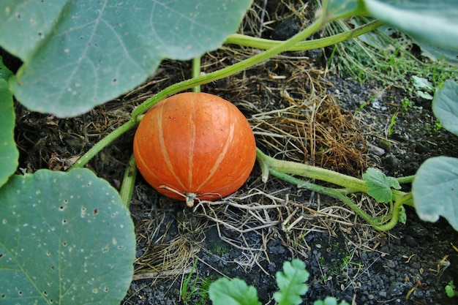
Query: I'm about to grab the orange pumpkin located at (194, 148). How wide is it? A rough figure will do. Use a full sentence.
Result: The orange pumpkin located at (194, 148) is roughly 20 cm across.
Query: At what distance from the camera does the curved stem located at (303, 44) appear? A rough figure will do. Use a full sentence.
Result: The estimated depth of the curved stem located at (303, 44) from the camera is 113 cm.
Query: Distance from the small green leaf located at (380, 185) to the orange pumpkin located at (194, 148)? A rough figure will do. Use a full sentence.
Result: Measured in 3D, the distance from the orange pumpkin located at (194, 148) to the small green leaf located at (380, 185) is 31 cm.
